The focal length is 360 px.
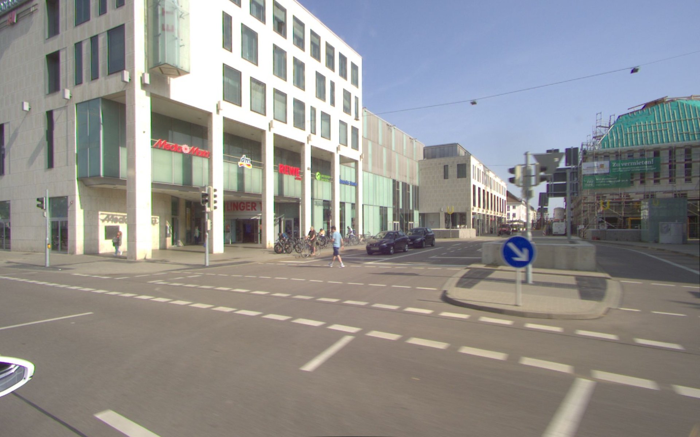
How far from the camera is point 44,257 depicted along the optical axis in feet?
68.8

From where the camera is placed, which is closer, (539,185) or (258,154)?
(539,185)

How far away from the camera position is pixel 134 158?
65.2ft

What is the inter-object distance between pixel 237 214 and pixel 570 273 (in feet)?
97.5

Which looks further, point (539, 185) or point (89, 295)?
point (539, 185)

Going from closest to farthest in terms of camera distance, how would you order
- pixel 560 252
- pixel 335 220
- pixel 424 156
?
pixel 560 252, pixel 335 220, pixel 424 156

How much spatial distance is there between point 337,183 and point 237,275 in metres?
25.6

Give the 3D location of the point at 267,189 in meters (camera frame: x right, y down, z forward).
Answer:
(-6.64, -2.74, 28.70)

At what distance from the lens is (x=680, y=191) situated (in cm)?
5037

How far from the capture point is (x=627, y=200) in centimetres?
4945

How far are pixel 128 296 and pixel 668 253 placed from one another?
1145 inches

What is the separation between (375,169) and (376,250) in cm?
3292

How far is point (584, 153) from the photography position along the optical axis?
5737 cm

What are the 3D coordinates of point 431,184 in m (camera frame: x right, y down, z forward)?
(15.42, -7.46, 68.18)

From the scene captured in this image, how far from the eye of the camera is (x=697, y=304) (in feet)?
25.6

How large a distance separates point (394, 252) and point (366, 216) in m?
26.5

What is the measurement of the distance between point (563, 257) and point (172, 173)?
79.1 ft

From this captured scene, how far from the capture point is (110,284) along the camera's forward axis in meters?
10.8

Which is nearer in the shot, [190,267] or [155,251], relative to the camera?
[190,267]

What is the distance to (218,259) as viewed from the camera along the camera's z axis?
20.9m

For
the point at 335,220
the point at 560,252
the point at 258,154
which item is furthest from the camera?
the point at 335,220

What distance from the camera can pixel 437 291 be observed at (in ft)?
29.1

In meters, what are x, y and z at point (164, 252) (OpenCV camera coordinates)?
(-12.83, 1.83, 24.66)
